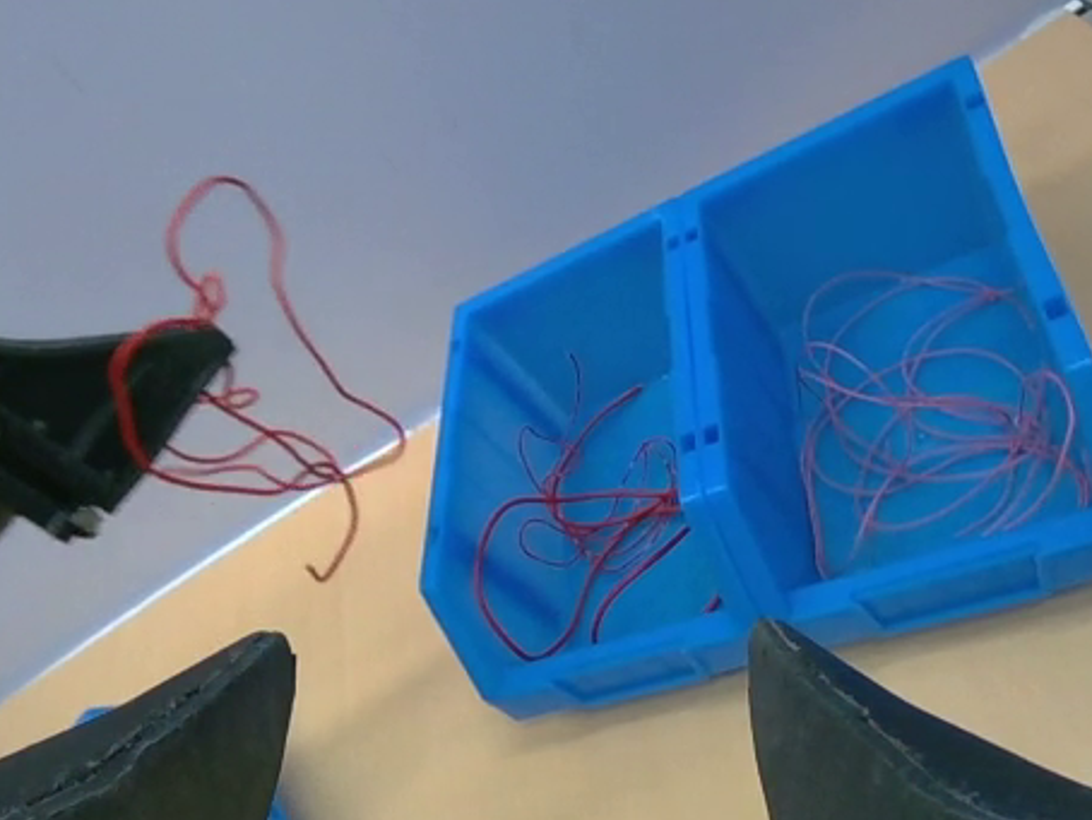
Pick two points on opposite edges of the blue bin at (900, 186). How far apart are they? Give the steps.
True span ~ 15.1 cm
Edge pixels: (692, 461), (1070, 305)
Apparent span = sqrt((1070 - 692)**2 + (461 - 305)**2) = 409 px
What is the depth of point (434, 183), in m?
0.60
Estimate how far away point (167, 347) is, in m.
0.37
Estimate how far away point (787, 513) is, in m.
0.45
